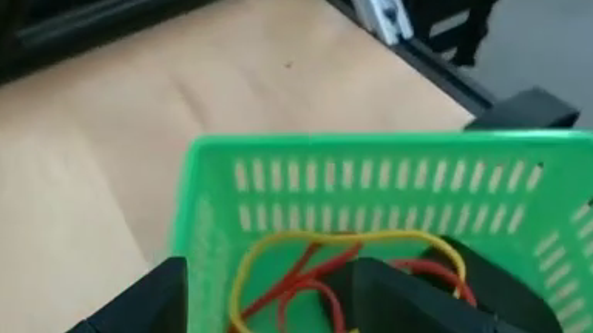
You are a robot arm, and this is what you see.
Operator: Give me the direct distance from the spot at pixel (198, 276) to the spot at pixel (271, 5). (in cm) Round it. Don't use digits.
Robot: twenty-three centimetres
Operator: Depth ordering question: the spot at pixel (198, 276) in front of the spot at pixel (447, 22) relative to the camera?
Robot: yes
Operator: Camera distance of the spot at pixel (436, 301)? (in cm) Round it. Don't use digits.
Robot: eight centimetres
